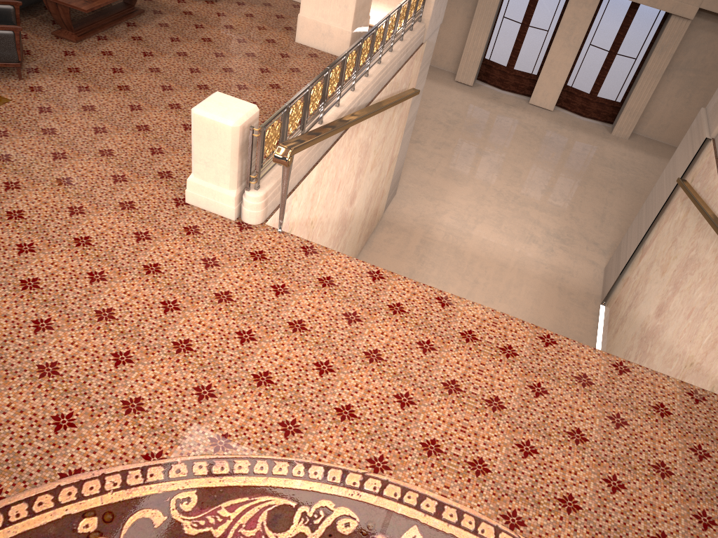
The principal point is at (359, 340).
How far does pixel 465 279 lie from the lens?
9892mm

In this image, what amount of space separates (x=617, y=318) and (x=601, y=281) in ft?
5.33

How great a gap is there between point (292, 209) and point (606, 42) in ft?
38.9

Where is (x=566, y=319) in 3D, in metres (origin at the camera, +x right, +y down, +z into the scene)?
(3.24, -0.32, 9.65)

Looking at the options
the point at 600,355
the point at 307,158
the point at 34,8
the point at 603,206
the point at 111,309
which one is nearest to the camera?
the point at 111,309

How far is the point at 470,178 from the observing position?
12125 mm

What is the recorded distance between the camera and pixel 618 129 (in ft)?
48.2

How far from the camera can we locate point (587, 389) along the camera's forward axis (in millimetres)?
4369

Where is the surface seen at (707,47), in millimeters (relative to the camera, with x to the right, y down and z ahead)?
(7632, -6404, 13542)

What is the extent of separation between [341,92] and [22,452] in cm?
470

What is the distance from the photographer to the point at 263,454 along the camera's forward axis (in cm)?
352

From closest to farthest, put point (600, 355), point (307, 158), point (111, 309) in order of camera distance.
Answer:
1. point (111, 309)
2. point (600, 355)
3. point (307, 158)

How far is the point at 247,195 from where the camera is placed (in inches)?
190

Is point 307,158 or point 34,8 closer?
point 307,158

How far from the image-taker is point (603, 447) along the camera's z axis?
4023mm

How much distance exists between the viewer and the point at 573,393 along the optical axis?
4.32 m

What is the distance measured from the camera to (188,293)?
14.1ft

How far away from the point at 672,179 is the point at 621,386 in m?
5.62

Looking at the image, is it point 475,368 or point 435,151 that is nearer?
point 475,368

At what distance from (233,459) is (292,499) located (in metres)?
0.41

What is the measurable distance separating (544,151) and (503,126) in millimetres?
1184

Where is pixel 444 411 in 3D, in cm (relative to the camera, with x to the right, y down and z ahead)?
(55, 46, 399)
